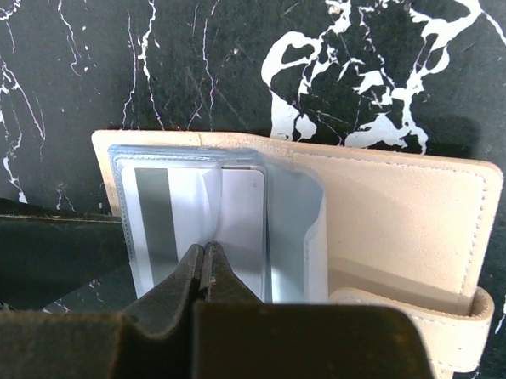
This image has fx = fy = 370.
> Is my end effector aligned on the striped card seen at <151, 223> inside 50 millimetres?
Yes
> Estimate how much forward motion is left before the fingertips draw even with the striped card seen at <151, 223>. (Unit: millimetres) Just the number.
10
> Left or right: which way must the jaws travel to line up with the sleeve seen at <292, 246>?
right
